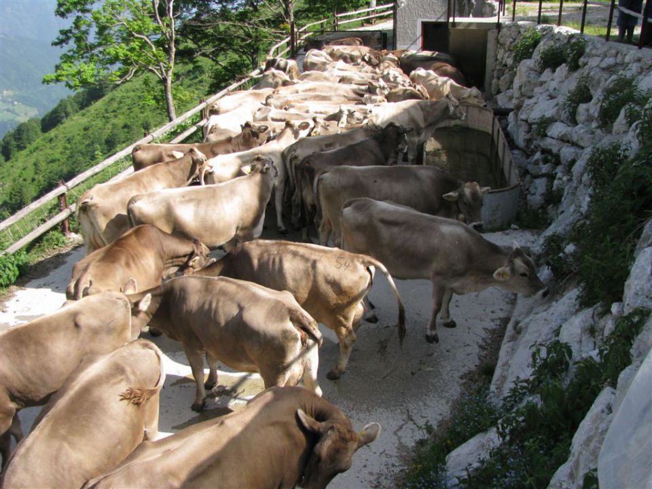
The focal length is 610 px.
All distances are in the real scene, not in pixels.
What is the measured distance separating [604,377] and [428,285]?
537 cm

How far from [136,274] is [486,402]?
4.90 meters

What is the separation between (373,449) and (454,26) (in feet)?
71.9

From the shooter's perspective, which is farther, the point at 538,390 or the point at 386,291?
the point at 386,291

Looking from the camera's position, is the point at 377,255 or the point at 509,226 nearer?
the point at 377,255

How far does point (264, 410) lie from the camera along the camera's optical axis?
5152 mm

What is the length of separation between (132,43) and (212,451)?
29285mm

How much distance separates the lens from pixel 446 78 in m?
21.2

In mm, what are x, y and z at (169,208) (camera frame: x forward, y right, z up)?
(9781, -2531, 576)

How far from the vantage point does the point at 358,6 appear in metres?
41.1

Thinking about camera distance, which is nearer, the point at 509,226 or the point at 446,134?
the point at 509,226

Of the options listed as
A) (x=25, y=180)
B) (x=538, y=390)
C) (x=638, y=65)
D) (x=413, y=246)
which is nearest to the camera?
(x=538, y=390)

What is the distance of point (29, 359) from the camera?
6273 millimetres

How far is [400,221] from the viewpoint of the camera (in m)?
9.04

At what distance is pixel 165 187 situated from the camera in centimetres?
1141

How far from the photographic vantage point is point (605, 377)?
5219mm

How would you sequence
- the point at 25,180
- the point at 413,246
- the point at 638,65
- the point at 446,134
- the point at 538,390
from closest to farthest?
the point at 538,390 < the point at 413,246 < the point at 638,65 < the point at 446,134 < the point at 25,180

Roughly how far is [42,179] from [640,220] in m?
63.6

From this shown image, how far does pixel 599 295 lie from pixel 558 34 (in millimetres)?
12495

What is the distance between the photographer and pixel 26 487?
15.4 feet

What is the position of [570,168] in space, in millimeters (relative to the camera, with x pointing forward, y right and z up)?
(11984, 4836, 1500)

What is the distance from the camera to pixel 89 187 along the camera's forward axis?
585 inches

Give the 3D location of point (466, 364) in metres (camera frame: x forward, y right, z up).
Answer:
(8.41, 1.95, -1.67)
